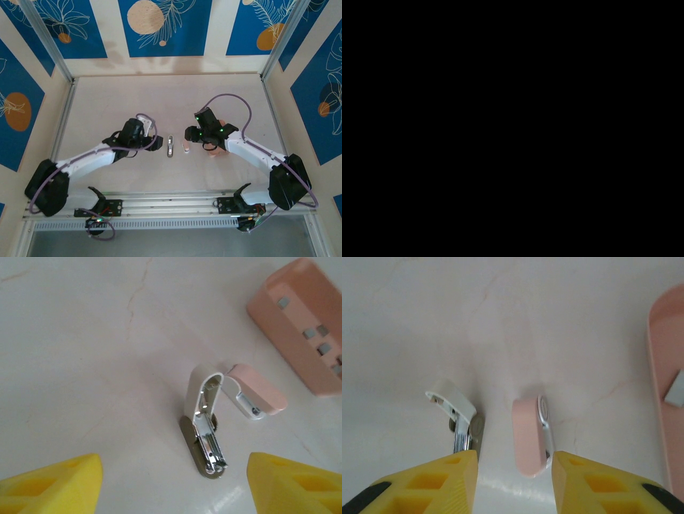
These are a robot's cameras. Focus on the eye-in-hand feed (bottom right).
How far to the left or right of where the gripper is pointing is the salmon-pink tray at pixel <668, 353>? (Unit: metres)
right 0.120 m

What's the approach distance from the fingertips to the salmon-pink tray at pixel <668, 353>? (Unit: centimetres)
approx. 8.8 cm

